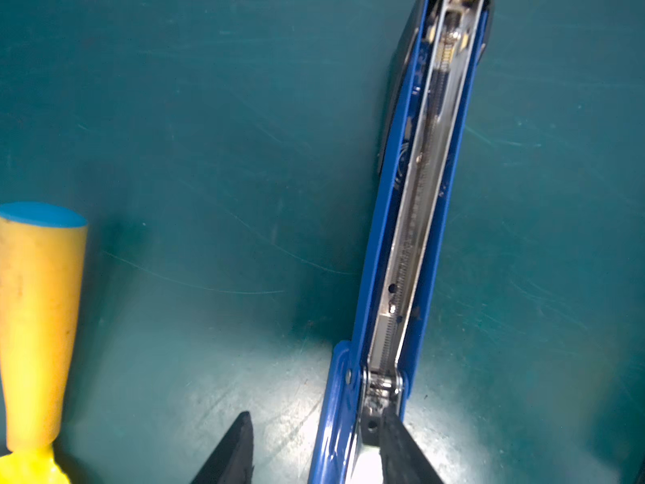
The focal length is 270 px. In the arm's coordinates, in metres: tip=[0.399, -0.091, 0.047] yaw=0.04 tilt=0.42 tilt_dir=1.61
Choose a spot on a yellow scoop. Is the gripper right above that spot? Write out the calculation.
Yellow scoop: at (38, 319)
Where the gripper would land: (312, 365)
Offset right in the picture ≈ -0.107 m
Offset up in the picture ≈ 0.029 m
Picture right, in the arm's axes = (cos(yaw), sin(yaw)) = (cos(0.04), sin(0.04)) = (0.999, 0.040)
Picture up, in the arm's axes = (-sin(yaw), cos(yaw)) = (-0.040, 0.999)
Move = offset right × picture right + offset up × picture up = -0.107 × (0.999, 0.040) + 0.029 × (-0.040, 0.999) = (-0.108, 0.025) m
Target = tip + move = (0.399, -0.091) + (-0.108, 0.025) = (0.291, -0.066) m
Distance to move = √((-0.108)² + 0.025²) = 0.111 m
Lined up (within 0.02 m)? 0.111 ≥ 0.02, so no
